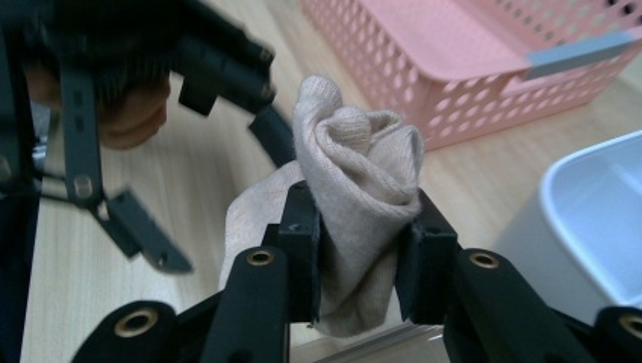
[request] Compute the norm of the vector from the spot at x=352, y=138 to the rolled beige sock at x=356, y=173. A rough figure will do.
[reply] About 11 mm
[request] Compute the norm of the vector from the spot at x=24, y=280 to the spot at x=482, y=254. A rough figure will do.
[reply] About 309 mm
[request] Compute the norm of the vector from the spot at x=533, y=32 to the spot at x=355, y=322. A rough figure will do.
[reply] About 363 mm
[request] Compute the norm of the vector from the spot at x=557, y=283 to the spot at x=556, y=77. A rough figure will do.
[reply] About 159 mm
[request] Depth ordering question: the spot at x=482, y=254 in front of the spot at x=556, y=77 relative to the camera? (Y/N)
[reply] Y
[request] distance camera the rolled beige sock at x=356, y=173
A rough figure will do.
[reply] About 80 mm
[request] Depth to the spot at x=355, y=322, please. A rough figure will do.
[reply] About 92 mm
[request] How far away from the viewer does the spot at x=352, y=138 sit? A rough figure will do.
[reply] About 86 mm
